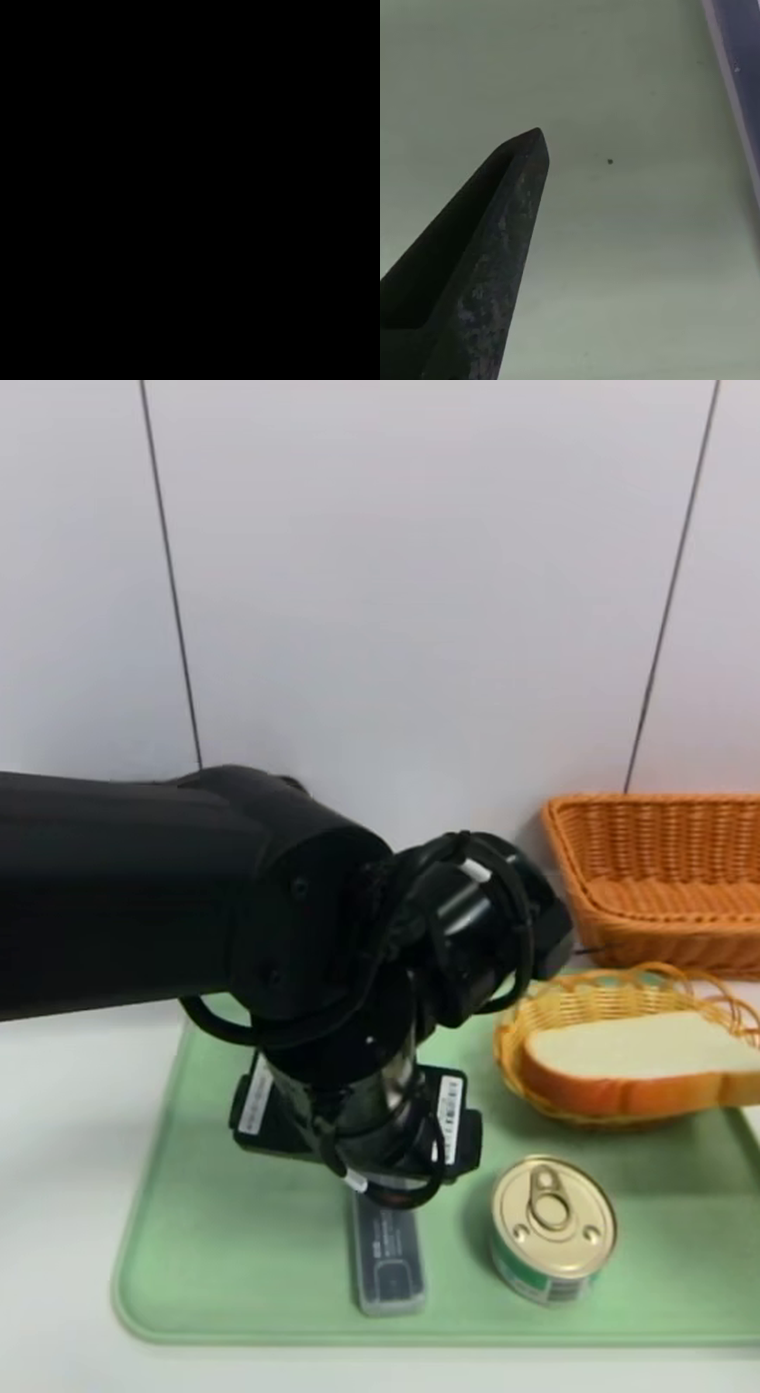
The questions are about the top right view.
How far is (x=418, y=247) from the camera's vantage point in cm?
9.4

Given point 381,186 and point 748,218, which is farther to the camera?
point 381,186

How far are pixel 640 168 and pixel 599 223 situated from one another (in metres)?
0.02

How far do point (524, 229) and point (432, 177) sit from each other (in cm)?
7.0

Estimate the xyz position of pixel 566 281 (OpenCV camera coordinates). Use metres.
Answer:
(0.000, 0.027, 0.177)

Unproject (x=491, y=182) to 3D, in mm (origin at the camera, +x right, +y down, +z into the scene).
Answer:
(-13, -1, 107)

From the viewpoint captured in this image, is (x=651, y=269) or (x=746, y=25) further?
(x=651, y=269)

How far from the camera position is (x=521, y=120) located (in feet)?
0.53

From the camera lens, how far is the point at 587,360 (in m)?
0.18

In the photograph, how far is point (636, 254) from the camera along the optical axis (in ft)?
0.55

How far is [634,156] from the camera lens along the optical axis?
157mm

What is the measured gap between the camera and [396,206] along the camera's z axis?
0.595ft

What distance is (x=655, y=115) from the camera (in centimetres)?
15.1

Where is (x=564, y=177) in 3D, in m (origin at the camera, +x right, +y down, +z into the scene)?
(0.000, -0.004, 0.165)

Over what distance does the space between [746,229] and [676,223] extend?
0.064 ft

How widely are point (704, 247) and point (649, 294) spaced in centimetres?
2.2

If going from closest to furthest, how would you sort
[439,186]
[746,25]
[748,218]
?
[746,25] < [748,218] < [439,186]

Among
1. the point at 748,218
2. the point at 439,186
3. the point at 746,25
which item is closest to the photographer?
the point at 746,25

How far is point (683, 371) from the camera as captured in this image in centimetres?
17.8

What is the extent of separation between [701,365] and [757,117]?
0.08m

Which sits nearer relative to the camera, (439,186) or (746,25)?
(746,25)

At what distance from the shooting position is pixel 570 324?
0.18 m
